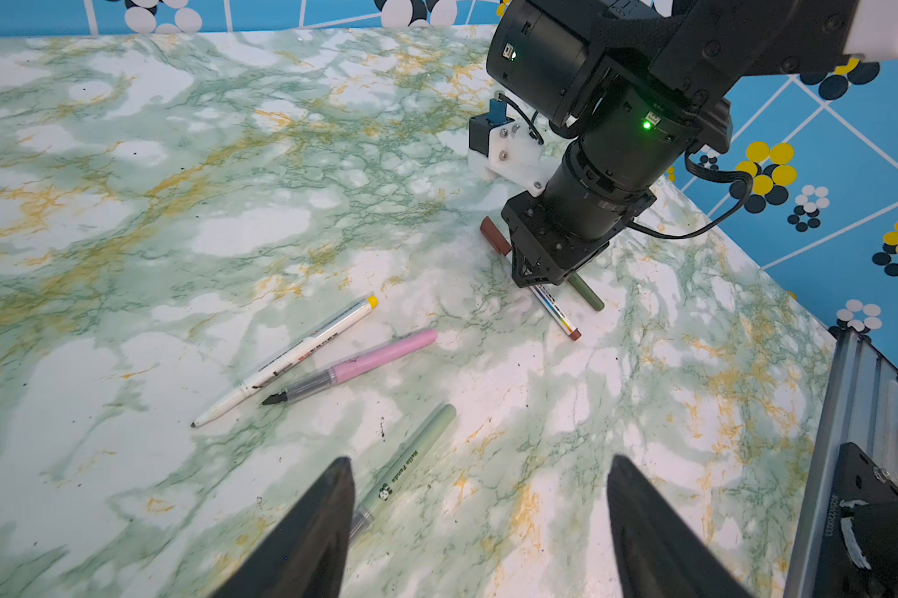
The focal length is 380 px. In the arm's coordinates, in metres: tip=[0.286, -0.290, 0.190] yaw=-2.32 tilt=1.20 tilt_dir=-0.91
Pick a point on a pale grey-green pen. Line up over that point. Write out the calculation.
Pale grey-green pen: at (411, 458)
Spot straight below the gripper: (365, 548)
Offset right in the image ≈ 0.019 m
Offset up in the image ≈ 0.044 m
Image right, in the arm's axes = (cos(yaw), sin(yaw)) = (cos(-2.32), sin(-2.32)) = (-0.681, -0.732)
Image up, in the arm's axes = (-sin(yaw), cos(yaw)) = (0.732, -0.681)
Move = offset right · image right + offset up · image up = 0.019 · (-0.681, -0.732) + 0.044 · (0.732, -0.681) = (0.019, -0.044) m
New position = tip + move = (0.286, -0.290) + (0.019, -0.044) = (0.305, -0.334) m
Distance to move = √(0.019² + (-0.044)²) = 0.048 m
Lined up before moving (within 0.02 m)? 0.048 ≥ 0.02, so no
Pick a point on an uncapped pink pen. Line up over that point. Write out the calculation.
Uncapped pink pen: at (377, 356)
Spot straight below the gripper: (365, 548)
Offset right in the image ≈ -0.012 m (measured parallel to the ground, though from here the point appears right of the landing spot)
Offset up in the image ≈ 0.104 m
Image right, in the arm's axes = (cos(yaw), sin(yaw)) = (cos(-2.32), sin(-2.32)) = (-0.681, -0.732)
Image up, in the arm's axes = (-sin(yaw), cos(yaw)) = (0.732, -0.681)
Move = offset right · image right + offset up · image up = -0.012 · (-0.681, -0.732) + 0.104 · (0.732, -0.681) = (0.084, -0.062) m
New position = tip + move = (0.286, -0.290) + (0.084, -0.062) = (0.370, -0.352) m
Distance to move = √(0.084² + (-0.062)²) = 0.104 m
Lined up before moving (within 0.02 m)? 0.104 ≥ 0.02, so no
